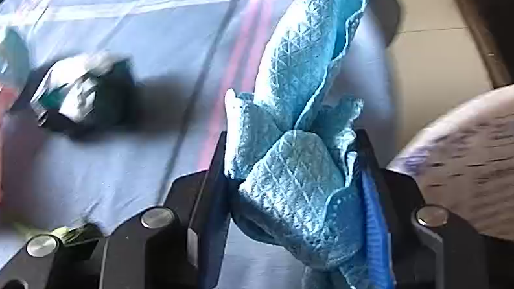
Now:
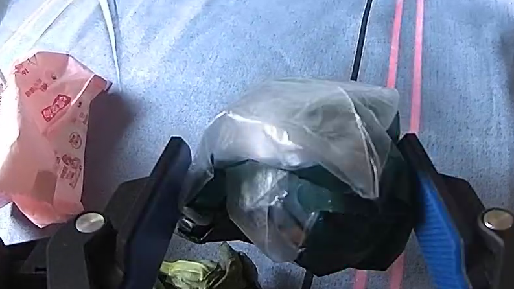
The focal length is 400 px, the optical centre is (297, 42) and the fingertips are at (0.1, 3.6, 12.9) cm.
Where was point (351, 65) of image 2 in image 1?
[193, 85]
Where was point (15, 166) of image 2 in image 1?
out of view
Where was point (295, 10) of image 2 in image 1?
[163, 46]
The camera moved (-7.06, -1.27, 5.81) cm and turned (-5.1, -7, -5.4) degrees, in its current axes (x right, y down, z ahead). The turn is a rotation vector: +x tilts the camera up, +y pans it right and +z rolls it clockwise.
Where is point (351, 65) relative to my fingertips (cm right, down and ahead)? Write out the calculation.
Same point in image 1: (193, 85)
Lens distortion: small
Corrected for the turn = (193, 85) rotated by (5.1, 7, 5.4) degrees = (242, 41)
Disparity in x = 242 - 351 = -109 px
Pixels from centre = 242 - 297 = -55 px
Depth = (focal length × move right - pixels from centre × move ahead) / disparity = (400 × (-7.06) - (-55) × 5.81) / (-109) = (-2824 - (-319.55)) / (-109) = -2504.45 / (-109) = 23.0 cm
Right of the camera = (x - centre x) × depth / focal length = (351 - 297) × 23.0 / 400 = 3.1 cm
Down from the camera = (y - centre y) × depth / focal length = (65 - 42) × 23.0 / 400 = 1.3 cm
Offset = (right, down, depth) - fingertips = (3.1, 1.3, 23.0) - (0.1, 3.6, 12.9) = (3.0, -2.3, 10.1) cm
Is that point where the fingertips would close? no
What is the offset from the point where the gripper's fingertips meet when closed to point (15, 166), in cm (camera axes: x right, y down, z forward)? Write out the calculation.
Same point in image 1: out of view, so can't triangulate
Depth by eye ≈ 13.5 cm
Right of the camera ≈ -12.2 cm
Down from the camera ≈ 5.4 cm
Offset = (right, down, depth) - fingertips = (-12.2, 5.4, 13.5) - (0.1, 3.6, 12.9) = (-12.3, 1.8, 0.6) cm
Is that point where the fingertips would close? no
